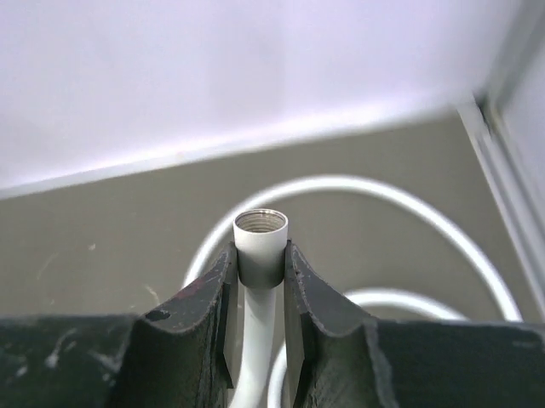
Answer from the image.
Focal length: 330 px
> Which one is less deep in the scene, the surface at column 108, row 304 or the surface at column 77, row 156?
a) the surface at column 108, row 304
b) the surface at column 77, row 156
a
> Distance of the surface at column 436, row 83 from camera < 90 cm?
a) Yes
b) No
a
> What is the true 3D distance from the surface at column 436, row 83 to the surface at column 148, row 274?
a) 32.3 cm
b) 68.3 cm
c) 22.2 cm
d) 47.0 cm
d
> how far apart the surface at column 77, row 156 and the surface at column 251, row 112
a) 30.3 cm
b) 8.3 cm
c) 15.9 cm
a
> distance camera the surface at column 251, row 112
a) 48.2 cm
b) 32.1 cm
a
